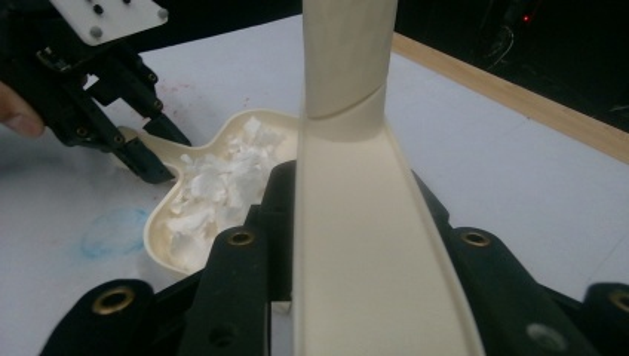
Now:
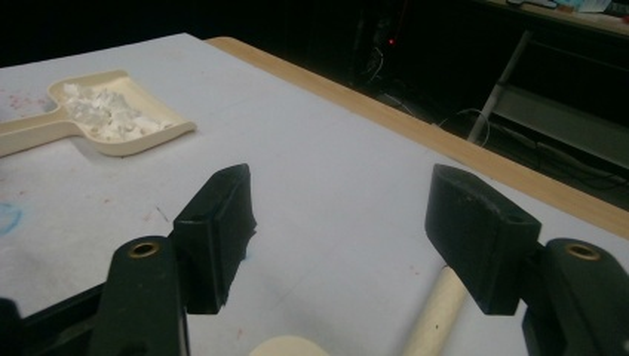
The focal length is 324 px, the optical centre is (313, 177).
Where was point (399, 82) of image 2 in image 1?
[530, 68]
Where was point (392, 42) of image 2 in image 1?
[527, 19]
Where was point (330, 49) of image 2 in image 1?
[450, 29]
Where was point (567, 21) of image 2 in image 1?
out of view
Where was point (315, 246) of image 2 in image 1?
hidden
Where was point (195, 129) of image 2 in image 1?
hidden
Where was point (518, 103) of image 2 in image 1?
out of view
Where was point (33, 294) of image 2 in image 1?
hidden
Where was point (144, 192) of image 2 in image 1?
hidden
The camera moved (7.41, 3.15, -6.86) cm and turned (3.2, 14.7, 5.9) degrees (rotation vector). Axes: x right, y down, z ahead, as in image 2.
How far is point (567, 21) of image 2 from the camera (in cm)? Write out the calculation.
In image 1: out of view, so can't triangulate
Depth ≈ 83.4 cm
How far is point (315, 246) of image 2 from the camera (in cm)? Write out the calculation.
In image 1: hidden, so can't triangulate
Depth ≈ 27.3 cm
